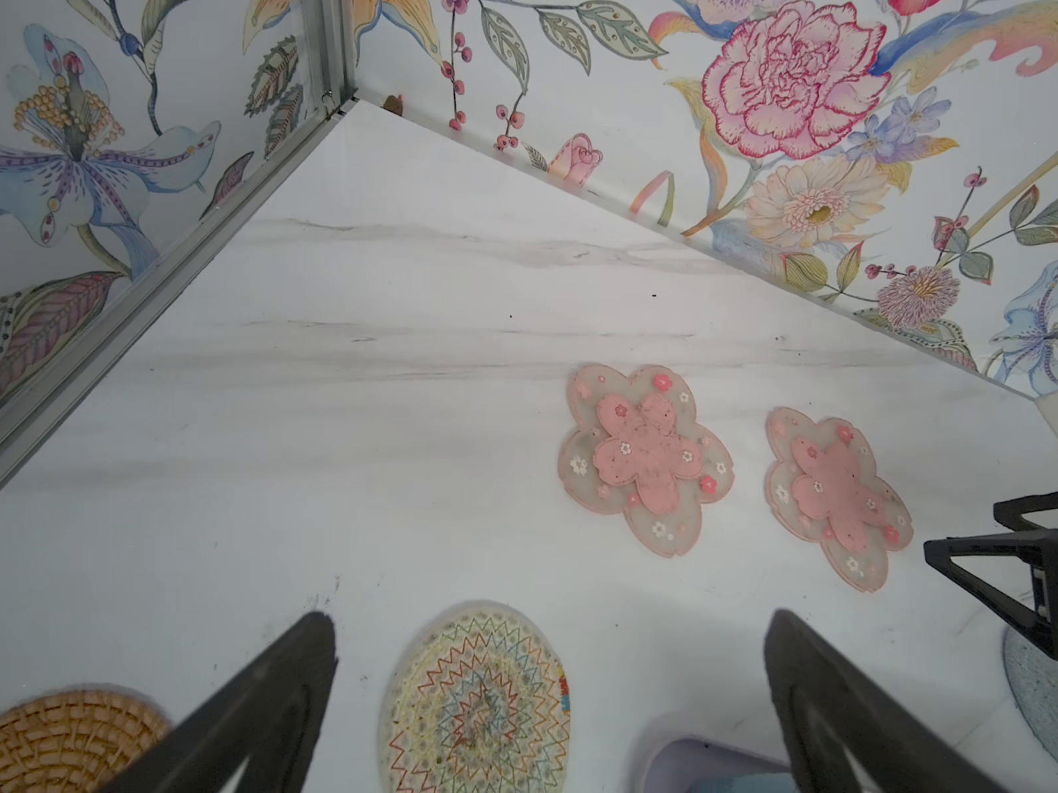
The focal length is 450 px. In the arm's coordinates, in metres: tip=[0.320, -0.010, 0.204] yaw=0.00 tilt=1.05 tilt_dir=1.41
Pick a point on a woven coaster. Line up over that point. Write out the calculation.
Woven coaster: at (475, 714)
Going straight down, the gripper lands at: (449, 672)
Offset right in the image: about 0.016 m
Offset up in the image: about -0.018 m
Image right, in the arm's axes = (cos(yaw), sin(yaw)) = (cos(0.00), sin(0.00)) = (1.000, 0.000)
Image up, in the arm's axes = (-sin(yaw), cos(yaw)) = (0.000, 1.000)
Move = offset right * image right + offset up * image up = 0.016 * (1.000, 0.000) + (-0.018) * (0.000, 1.000) = (0.016, -0.018) m
New position = tip + move = (0.320, -0.010) + (0.016, -0.018) = (0.336, -0.028) m
Length of the move = sqrt(0.016^2 + (-0.018)^2) = 0.024 m
Lined up before the move (within 0.02 m)? 0.024 >= 0.02, so no
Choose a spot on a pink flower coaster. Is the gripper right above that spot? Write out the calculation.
Pink flower coaster: at (643, 464)
Going straight down, the gripper lands at: (449, 672)
Offset right in the image: about 0.137 m
Offset up in the image: about 0.134 m
Image right, in the arm's axes = (cos(yaw), sin(yaw)) = (cos(0.00), sin(0.00)) = (1.000, 0.000)
Image up, in the arm's axes = (-sin(yaw), cos(yaw)) = (0.000, 1.000)
Move = offset right * image right + offset up * image up = 0.137 * (1.000, 0.000) + 0.134 * (0.000, 1.000) = (0.137, 0.134) m
New position = tip + move = (0.320, -0.010) + (0.137, 0.134) = (0.457, 0.124) m
Length of the move = sqrt(0.137^2 + 0.134^2) = 0.192 m
Lined up (within 0.02 m)? 0.192 >= 0.02, so no
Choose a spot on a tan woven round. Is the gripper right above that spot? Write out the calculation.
Tan woven round: at (61, 741)
Going straight down, the gripper lands at: (449, 672)
Offset right in the image: about -0.166 m
Offset up in the image: about -0.024 m
Image right, in the arm's axes = (cos(yaw), sin(yaw)) = (cos(0.00), sin(0.00)) = (1.000, 0.000)
Image up, in the arm's axes = (-sin(yaw), cos(yaw)) = (0.000, 1.000)
Move = offset right * image right + offset up * image up = -0.166 * (1.000, 0.000) + (-0.024) * (0.000, 1.000) = (-0.166, -0.024) m
New position = tip + move = (0.320, -0.010) + (-0.166, -0.024) = (0.154, -0.034) m
Length of the move = sqrt((-0.166)^2 + (-0.024)^2) = 0.168 m
Lined up (within 0.02 m)? 0.168 >= 0.02, so no
